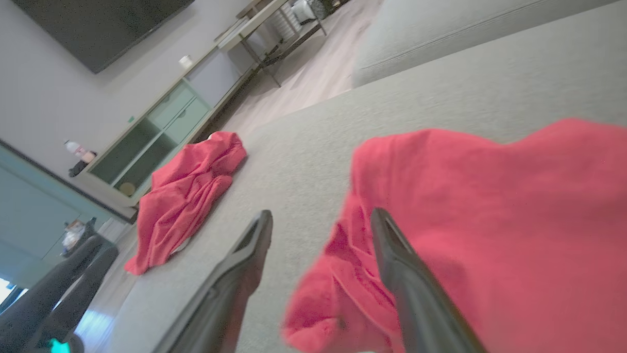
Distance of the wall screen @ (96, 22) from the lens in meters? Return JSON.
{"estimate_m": 1.90}
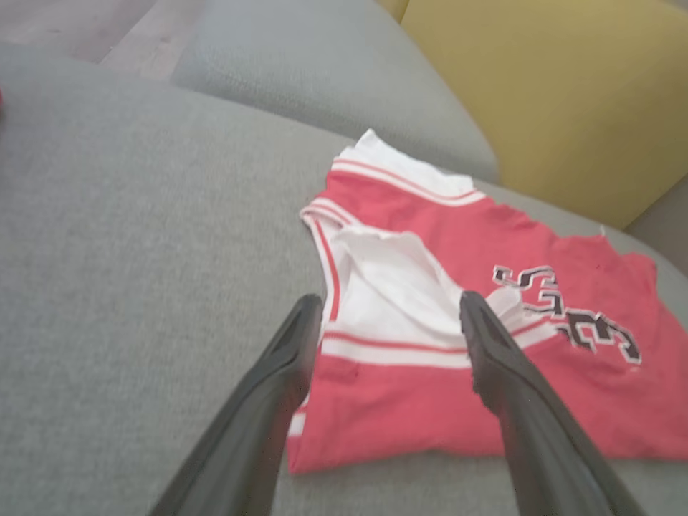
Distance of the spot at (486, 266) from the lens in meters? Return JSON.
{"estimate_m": 0.27}
